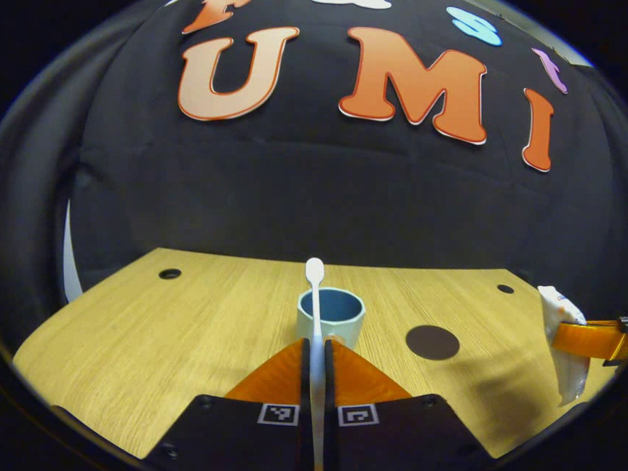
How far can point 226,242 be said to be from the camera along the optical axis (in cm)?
58.5

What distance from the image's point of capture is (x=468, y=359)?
258 mm

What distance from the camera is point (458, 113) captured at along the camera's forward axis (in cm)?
41.4

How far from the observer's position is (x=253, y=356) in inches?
11.06

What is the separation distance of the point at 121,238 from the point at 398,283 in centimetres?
82.7

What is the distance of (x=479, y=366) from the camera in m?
0.235

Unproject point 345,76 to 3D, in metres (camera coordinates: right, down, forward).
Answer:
(0.070, -0.414, 0.414)

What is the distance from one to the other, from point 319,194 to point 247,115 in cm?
27.7

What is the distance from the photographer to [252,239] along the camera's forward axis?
0.580 meters

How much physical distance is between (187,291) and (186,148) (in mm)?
386

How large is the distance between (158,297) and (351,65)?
0.711 meters

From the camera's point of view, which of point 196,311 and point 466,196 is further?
point 466,196

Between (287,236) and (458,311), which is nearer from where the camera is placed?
(458,311)

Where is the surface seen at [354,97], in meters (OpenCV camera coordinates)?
(0.088, -0.350, 0.429)

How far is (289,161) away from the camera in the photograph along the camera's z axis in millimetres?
504

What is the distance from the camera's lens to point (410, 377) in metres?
0.242

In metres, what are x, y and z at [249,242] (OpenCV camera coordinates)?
(-0.167, 0.019, 0.584)

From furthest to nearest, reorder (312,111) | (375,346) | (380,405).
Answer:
(312,111), (375,346), (380,405)

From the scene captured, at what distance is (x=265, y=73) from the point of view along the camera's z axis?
40.9cm

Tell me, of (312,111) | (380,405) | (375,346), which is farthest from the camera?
(312,111)

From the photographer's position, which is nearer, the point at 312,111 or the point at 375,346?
the point at 375,346

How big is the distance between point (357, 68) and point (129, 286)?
766 mm

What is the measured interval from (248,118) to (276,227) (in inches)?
12.21
